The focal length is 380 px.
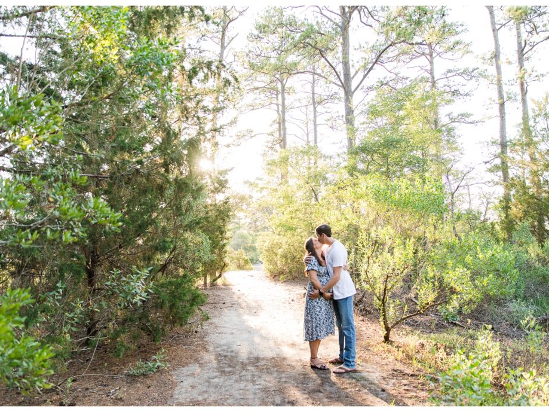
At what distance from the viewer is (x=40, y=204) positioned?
11.8 ft

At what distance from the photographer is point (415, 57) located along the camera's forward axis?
1739cm

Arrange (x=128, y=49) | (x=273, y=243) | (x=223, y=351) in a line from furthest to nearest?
(x=273, y=243)
(x=223, y=351)
(x=128, y=49)

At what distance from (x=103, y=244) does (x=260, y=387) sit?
2542mm

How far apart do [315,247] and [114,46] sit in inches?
117

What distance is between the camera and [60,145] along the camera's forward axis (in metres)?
3.83

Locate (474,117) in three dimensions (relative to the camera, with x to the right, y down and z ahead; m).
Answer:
(8.59, -3.79, 16.33)

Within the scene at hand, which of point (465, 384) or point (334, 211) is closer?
point (465, 384)

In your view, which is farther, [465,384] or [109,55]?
[109,55]

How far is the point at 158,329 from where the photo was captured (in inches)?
191

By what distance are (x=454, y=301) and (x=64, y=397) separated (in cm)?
451

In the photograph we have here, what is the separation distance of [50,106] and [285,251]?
34.6 ft

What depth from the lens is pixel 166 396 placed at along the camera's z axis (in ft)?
12.4

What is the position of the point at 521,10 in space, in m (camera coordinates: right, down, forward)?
(8.54, -6.76, 13.14)

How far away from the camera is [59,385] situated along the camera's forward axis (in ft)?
13.6

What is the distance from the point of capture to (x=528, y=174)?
1173cm

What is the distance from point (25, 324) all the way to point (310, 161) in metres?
9.91

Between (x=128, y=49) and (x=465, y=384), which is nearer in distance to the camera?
(x=465, y=384)

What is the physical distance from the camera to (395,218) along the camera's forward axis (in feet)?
19.8

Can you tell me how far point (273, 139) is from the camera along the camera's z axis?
741 inches

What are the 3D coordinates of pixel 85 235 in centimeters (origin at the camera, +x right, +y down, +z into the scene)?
(-135, 21, 276)

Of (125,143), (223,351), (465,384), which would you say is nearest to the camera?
(465,384)

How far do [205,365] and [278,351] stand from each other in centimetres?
102
